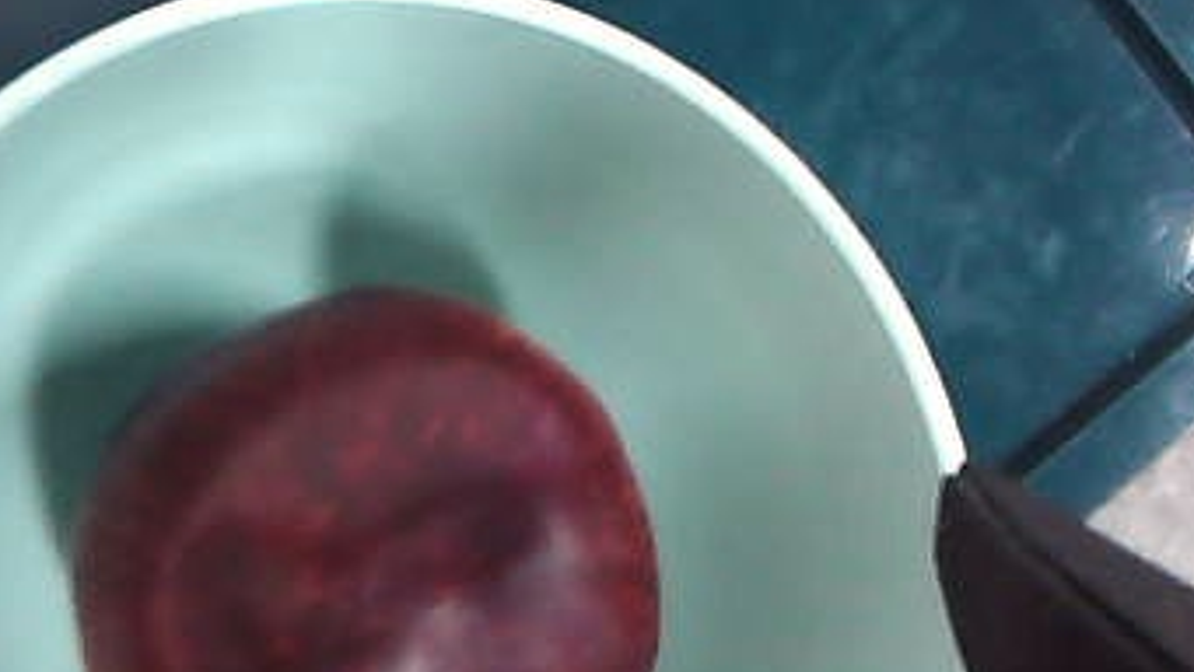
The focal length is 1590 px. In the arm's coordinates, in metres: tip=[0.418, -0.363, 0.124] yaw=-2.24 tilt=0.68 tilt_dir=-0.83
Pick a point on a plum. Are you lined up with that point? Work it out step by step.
Plum: pixel (369, 600)
Going straight down, the gripper lands at: (373, 544)
Offset right in the picture ≈ 0.000 m
Offset up in the picture ≈ -0.005 m
Picture right, in the arm's axes = (cos(yaw), sin(yaw)) = (cos(-2.24), sin(-2.24)) = (-0.620, -0.784)
Picture up, in the arm's axes = (-sin(yaw), cos(yaw)) = (0.784, -0.620)
Move = offset right × picture right + offset up × picture up = 0.000 × (-0.620, -0.784) + (-0.005) × (0.784, -0.620) = (-0.004, 0.003) m
Target = tip + move = (0.418, -0.363) + (-0.004, 0.003) = (0.414, -0.360) m
Distance to move = √((-0.004)² + 0.003²) = 0.005 m
Lined up (within 0.02 m)? 0.005 < 0.02, so yes
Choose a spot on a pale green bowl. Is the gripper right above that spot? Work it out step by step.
Pale green bowl: pixel (730, 309)
Going straight down, the gripper lands at: (373, 544)
Offset right in the picture ≈ 0.042 m
Offset up in the picture ≈ 0.027 m
Picture right, in the arm's axes = (cos(yaw), sin(yaw)) = (cos(-2.24), sin(-2.24)) = (-0.620, -0.784)
Picture up, in the arm's axes = (-sin(yaw), cos(yaw)) = (0.784, -0.620)
Move = offset right × picture right + offset up × picture up = 0.042 × (-0.620, -0.784) + 0.027 × (0.784, -0.620) = (-0.005, -0.050) m
Target = tip + move = (0.418, -0.363) + (-0.005, -0.050) = (0.413, -0.413) m
Distance to move = √((-0.005)² + (-0.050)²) = 0.050 m
Lined up (within 0.02 m)? 0.050 ≥ 0.02, so no
